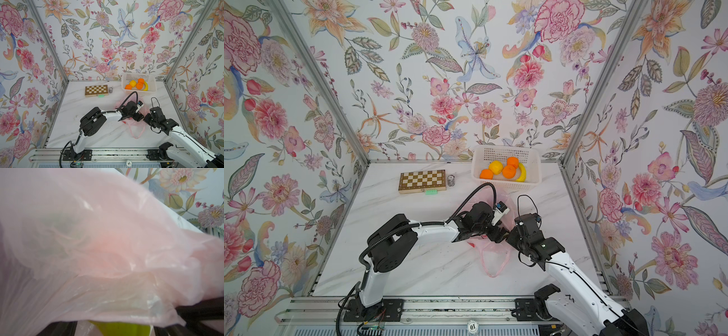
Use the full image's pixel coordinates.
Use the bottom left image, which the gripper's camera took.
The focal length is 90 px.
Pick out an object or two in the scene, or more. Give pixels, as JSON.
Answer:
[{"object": "plastic bag", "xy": [113, 240]}]

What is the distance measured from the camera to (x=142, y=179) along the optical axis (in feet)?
1.227

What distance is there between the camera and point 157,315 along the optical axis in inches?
3.35

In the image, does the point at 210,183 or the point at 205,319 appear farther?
the point at 210,183

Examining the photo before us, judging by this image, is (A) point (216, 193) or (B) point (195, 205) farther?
(B) point (195, 205)

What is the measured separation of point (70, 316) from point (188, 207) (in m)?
0.489

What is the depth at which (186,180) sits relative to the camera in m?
0.312

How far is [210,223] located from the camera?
14.15 inches

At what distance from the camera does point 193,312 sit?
0.075m

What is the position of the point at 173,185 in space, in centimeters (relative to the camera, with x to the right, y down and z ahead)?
(23.0, -23.2, 33.8)

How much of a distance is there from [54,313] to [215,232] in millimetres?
558

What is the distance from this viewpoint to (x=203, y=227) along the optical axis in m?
0.381

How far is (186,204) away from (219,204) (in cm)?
9.4

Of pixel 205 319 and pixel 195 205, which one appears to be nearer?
pixel 205 319

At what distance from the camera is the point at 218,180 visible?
0.905ft

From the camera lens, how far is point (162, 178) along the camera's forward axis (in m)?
0.341

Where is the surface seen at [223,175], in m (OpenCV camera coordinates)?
(0.336, -0.214, 0.265)

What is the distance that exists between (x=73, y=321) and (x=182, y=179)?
0.468 metres
